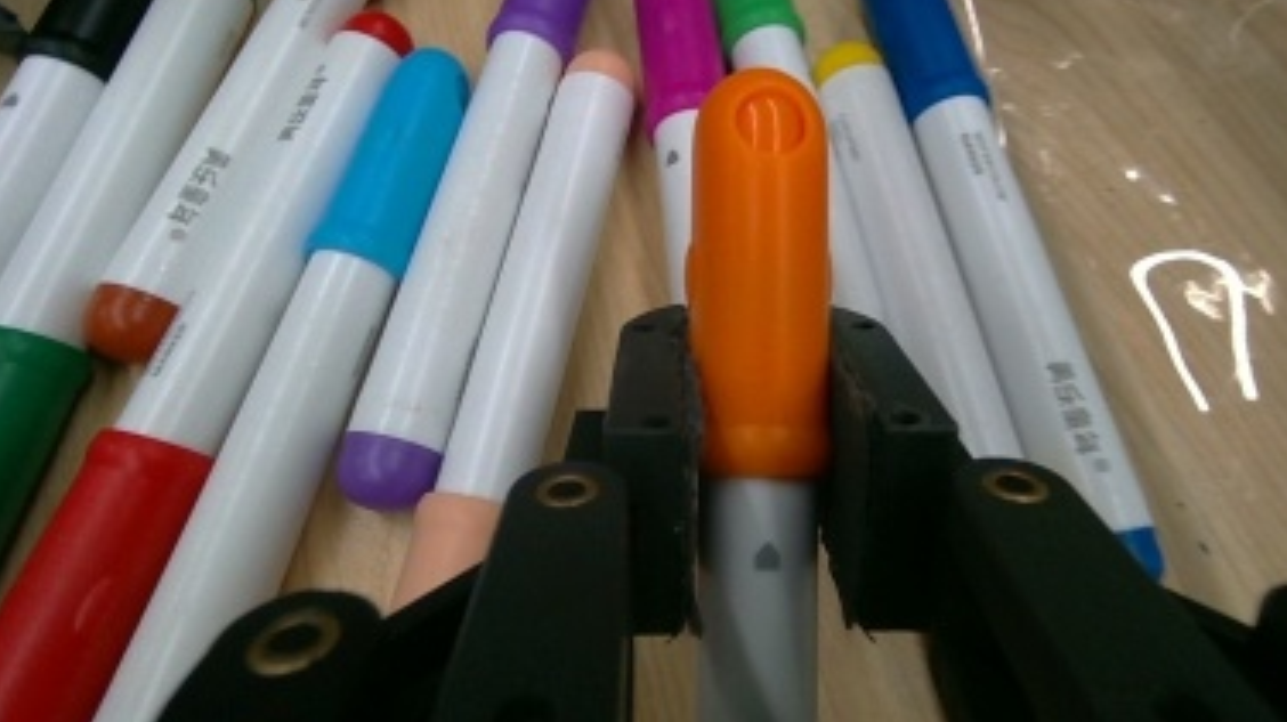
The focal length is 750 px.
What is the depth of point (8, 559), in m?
0.114
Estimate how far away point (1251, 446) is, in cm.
12.8
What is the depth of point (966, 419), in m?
0.114
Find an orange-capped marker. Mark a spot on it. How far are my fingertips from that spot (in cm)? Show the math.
Where the fingertips would meet: pixel (745, 372), depth ≈ 11.2 cm
Orange-capped marker: pixel (761, 148), depth ≈ 8.6 cm
Forward = object depth − fingertip depth = 8.6 − 11.2 = -2.6 cm
Right of the fingertips ≈ 0.0 cm
Down from the fingertips ≈ -2.8 cm
Total distance = √(forward² + right² + down²) = √((-2.6)² + 0.0² + (-2.8)²) = 3.8 cm
